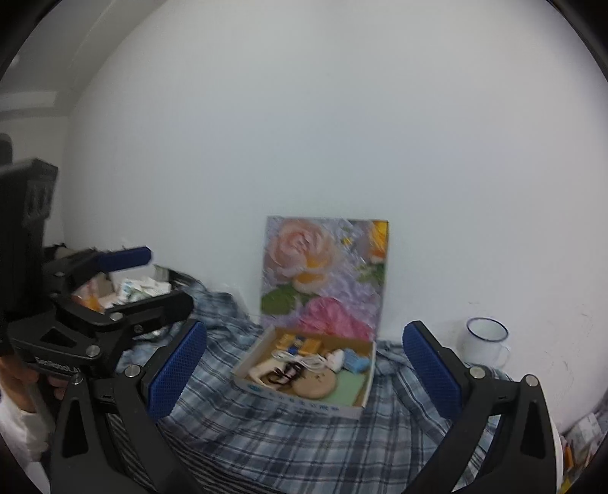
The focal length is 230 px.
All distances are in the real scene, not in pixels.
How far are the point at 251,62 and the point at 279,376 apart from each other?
826 mm

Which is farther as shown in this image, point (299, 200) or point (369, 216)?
point (299, 200)

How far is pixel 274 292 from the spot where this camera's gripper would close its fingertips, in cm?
44.6

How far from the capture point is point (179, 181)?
0.684m

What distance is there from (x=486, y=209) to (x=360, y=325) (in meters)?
0.395

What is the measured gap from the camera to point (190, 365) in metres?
0.082

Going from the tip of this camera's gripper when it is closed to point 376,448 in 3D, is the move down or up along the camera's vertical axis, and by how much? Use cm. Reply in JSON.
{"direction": "down", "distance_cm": 24.7}

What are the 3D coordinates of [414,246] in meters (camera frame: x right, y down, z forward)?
(0.248, -0.017, 0.481)

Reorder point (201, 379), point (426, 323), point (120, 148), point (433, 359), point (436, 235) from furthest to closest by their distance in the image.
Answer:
point (120, 148) → point (426, 323) → point (436, 235) → point (201, 379) → point (433, 359)

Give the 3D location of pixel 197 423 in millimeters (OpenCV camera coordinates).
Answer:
(-173, 276, 275)

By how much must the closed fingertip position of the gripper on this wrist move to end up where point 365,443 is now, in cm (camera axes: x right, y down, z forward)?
(9.0, 24.3, 12.2)

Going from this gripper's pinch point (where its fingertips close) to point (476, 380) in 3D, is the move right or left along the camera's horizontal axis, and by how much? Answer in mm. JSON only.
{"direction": "right", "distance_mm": 58}

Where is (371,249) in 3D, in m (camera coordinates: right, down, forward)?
(0.142, -0.010, 0.476)

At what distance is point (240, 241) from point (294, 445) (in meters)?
0.517

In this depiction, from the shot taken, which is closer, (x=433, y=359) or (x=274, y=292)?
(x=433, y=359)

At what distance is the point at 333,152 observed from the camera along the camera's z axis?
502 millimetres

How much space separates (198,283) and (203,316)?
0.501ft

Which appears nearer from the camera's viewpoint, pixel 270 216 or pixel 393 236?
pixel 393 236

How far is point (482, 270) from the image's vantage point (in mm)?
430

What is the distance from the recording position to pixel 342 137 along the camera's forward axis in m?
0.487

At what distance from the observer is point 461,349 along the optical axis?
15.59 inches

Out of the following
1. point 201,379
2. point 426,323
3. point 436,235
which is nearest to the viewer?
point 201,379

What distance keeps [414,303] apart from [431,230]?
0.178 meters

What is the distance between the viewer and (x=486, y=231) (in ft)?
1.346

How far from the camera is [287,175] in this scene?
1.805 ft

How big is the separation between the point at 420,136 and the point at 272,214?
0.406 meters

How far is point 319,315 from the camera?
0.519m
